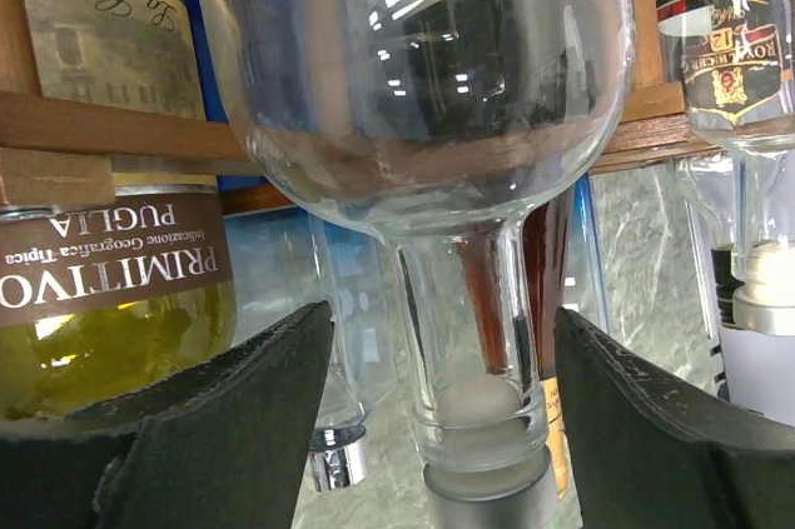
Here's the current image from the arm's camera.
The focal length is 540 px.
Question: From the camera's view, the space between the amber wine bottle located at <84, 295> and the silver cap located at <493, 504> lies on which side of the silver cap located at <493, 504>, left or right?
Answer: left

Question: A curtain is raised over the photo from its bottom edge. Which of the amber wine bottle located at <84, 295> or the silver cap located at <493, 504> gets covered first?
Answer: the silver cap

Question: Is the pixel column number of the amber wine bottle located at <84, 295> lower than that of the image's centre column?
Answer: yes

